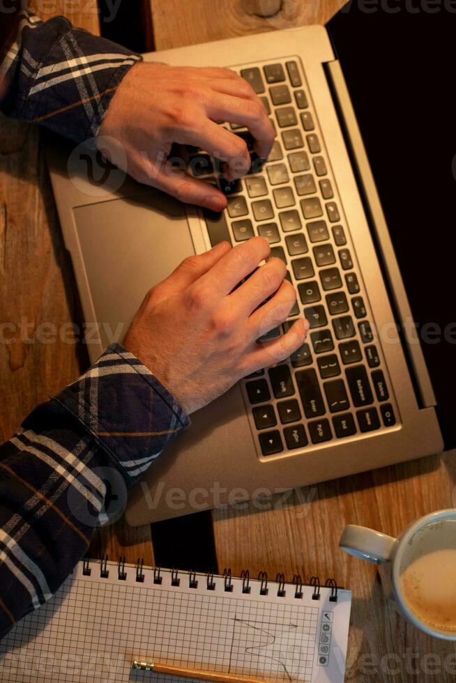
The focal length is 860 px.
the keyboard key near [310, 393] end-to-end length = 1.4 in
the laptop hinge near [379, 235] end-to-end length = 10.4 in
max-extent winner the laptop keyboard near [315, 270] vs the notebook spiral binding near [212, 582] = the laptop keyboard
true distance the laptop near [328, 273] to the shirt cuff near [125, 410] = 7.0 in
the laptop near [328, 273] long side = 12.8 in
